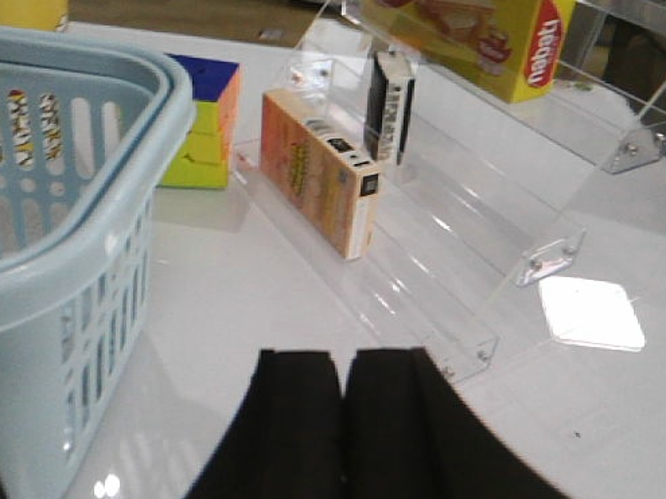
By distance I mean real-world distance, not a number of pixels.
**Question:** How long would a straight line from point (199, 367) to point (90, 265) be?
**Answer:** 20.8 cm

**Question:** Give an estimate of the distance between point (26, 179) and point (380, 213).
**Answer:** 30.0 cm

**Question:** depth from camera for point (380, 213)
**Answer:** 60.5 cm

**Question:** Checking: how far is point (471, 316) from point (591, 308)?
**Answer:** 10.2 cm

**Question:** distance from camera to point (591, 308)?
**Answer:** 53.1 cm

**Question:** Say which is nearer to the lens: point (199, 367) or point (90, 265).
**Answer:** Point (90, 265)

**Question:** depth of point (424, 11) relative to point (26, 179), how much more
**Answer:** 8.4 cm

